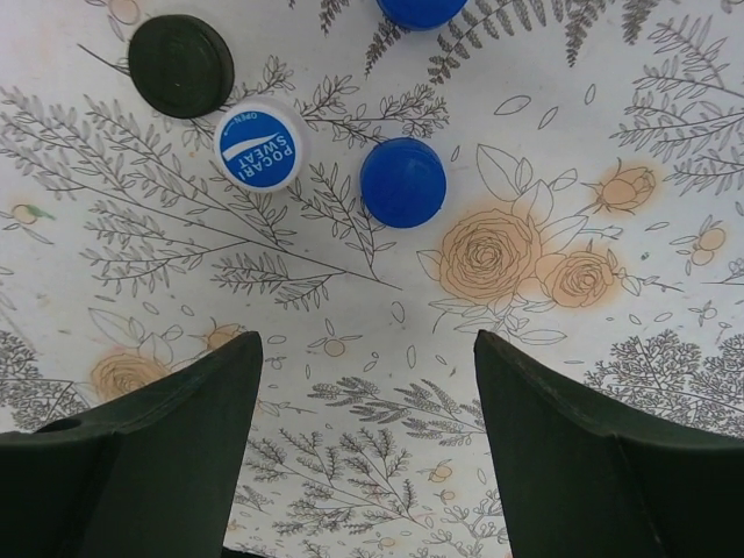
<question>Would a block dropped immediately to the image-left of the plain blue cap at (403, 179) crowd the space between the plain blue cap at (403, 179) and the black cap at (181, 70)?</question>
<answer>yes</answer>
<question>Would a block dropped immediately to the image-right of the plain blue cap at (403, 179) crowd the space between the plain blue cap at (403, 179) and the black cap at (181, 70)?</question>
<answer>no</answer>
